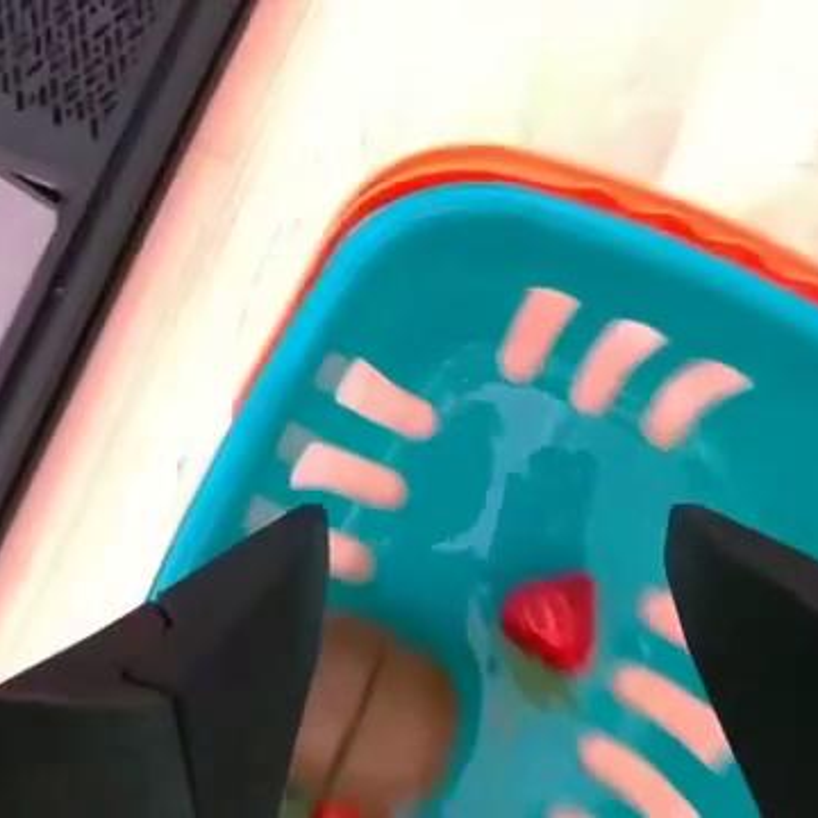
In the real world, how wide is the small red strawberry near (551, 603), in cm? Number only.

2.8

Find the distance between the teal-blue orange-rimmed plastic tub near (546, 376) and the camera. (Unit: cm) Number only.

24.8

